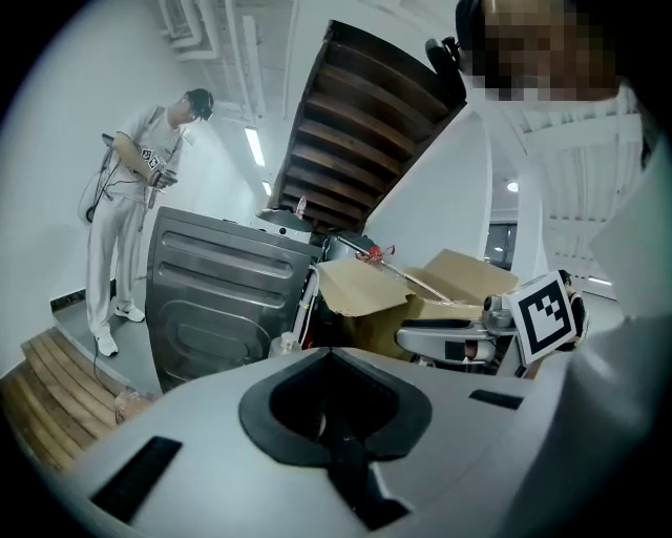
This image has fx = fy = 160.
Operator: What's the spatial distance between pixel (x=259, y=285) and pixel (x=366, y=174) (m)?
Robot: 1.80 m
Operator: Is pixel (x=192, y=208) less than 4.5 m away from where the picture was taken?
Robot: yes
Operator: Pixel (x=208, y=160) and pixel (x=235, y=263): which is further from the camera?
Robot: pixel (x=208, y=160)
